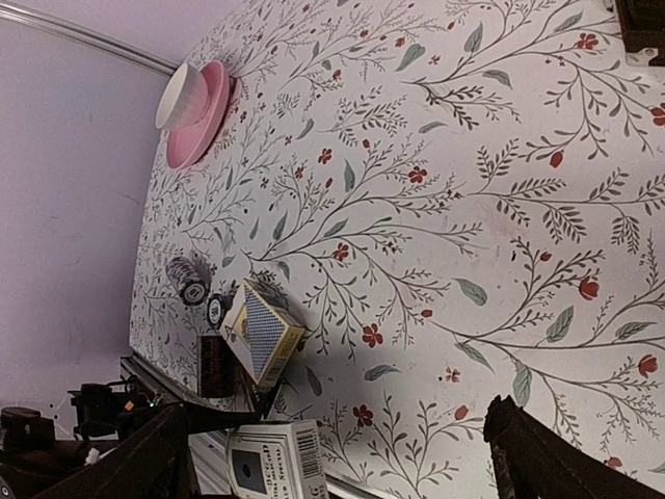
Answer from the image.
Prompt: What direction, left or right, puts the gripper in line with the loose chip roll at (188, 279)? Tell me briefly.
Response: Hmm, left.

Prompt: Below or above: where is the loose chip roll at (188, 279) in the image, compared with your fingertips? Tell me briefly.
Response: In the image, the loose chip roll at (188, 279) is above the fingertips.

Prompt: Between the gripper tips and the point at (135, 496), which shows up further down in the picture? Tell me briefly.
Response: In the picture, the point at (135, 496) appears further down.

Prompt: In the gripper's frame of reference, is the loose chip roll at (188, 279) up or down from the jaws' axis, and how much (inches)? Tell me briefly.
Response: It's 5 inches down in the gripper's frame.

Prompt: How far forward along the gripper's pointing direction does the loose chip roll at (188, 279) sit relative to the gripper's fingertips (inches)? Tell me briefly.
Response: Approx. 12 inches.

